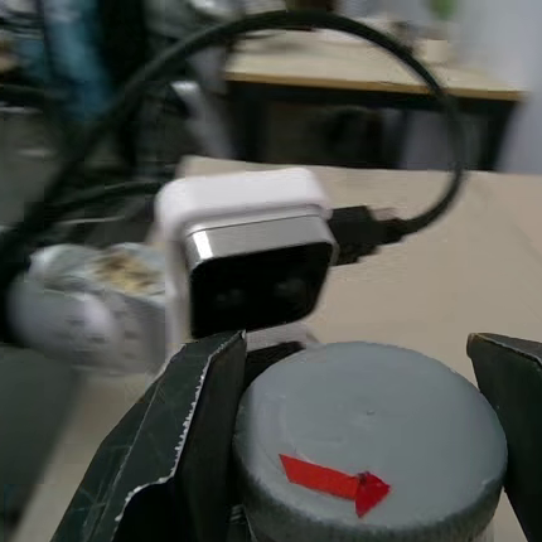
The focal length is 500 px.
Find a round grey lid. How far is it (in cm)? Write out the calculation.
Pixel: (353, 409)
Opposite edges: (236, 456), (506, 456)
Apparent size = 506 - 236 = 270 px
Actual size ~ 4.2 cm
Depth = focal length * actual size / apparent size = 500 * 4.2 / 270 = 7.8 cm
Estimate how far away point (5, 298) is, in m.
0.242
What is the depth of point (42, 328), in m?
0.236
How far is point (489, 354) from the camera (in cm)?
9.5
